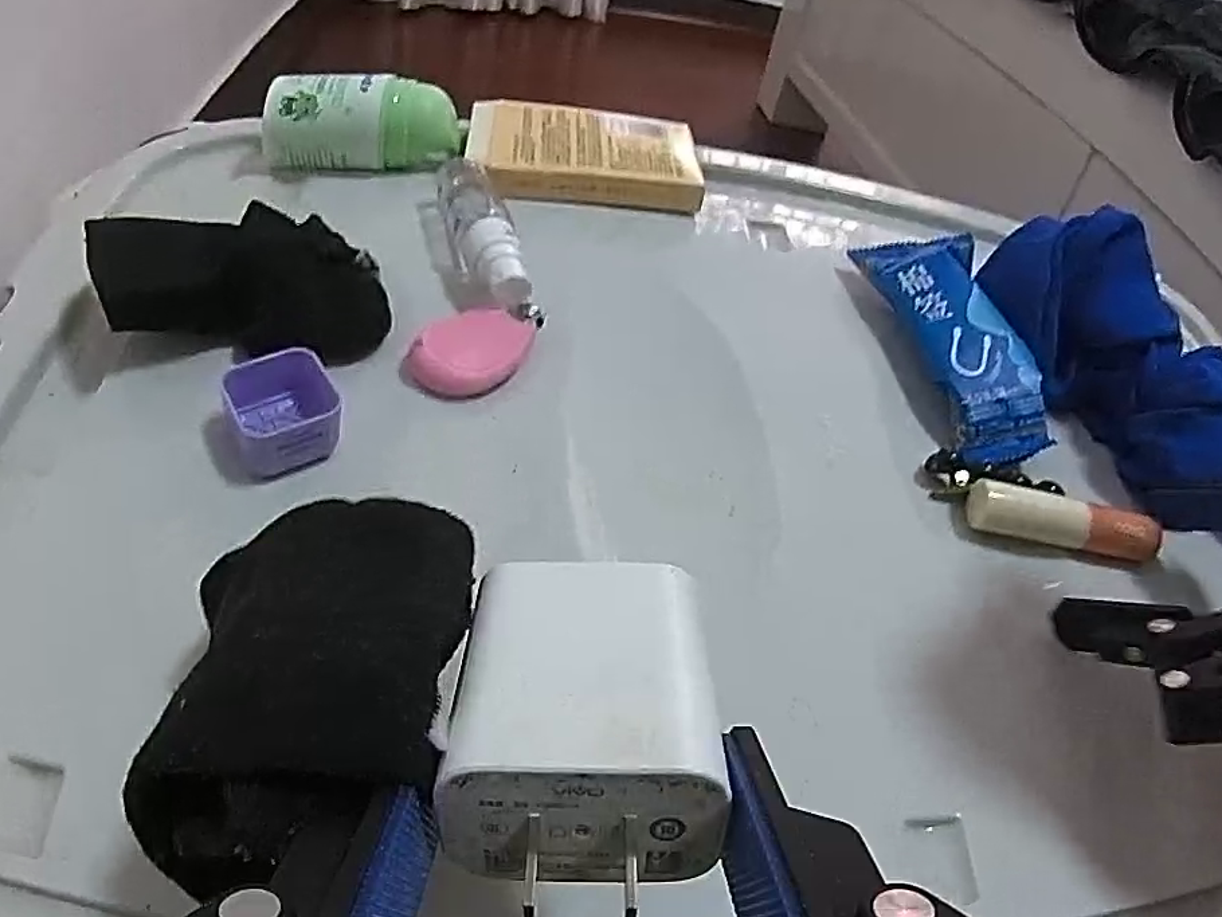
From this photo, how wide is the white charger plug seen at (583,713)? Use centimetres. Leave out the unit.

3.7

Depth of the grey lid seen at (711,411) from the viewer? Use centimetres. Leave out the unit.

28.3

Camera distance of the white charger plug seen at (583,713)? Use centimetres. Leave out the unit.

11.2

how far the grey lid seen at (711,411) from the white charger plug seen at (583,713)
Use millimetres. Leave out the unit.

191

